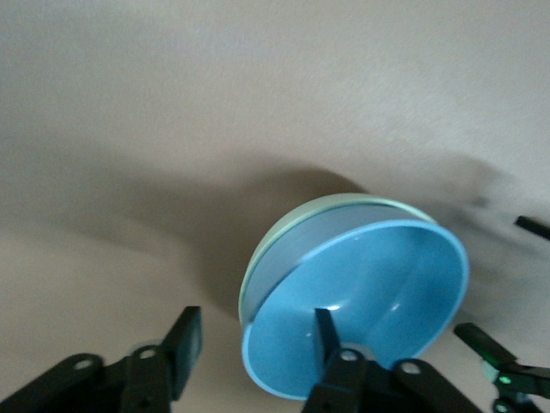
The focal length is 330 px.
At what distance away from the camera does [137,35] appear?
0.180 meters

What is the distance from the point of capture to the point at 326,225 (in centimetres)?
15.9

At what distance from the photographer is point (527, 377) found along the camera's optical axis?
19.9 centimetres

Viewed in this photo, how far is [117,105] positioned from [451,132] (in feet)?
0.697

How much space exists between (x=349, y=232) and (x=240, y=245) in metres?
0.106

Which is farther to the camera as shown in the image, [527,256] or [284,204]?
[527,256]

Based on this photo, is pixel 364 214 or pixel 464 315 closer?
pixel 364 214

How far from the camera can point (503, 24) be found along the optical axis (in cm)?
20.0

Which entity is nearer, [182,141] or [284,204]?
[182,141]

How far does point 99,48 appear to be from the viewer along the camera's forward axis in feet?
0.593

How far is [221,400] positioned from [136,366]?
0.706 ft

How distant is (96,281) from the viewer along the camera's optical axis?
0.763ft

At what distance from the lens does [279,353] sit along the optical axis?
203mm

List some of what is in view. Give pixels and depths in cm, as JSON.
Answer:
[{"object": "green bowl", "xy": [277, 231], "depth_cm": 17.9}]

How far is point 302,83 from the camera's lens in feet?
0.654

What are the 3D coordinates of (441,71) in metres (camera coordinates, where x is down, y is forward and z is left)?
(-0.086, 0.207, -0.102)

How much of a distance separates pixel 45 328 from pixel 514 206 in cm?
36.1

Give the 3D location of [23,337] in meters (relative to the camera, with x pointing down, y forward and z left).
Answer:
(0.093, 0.242, 0.186)
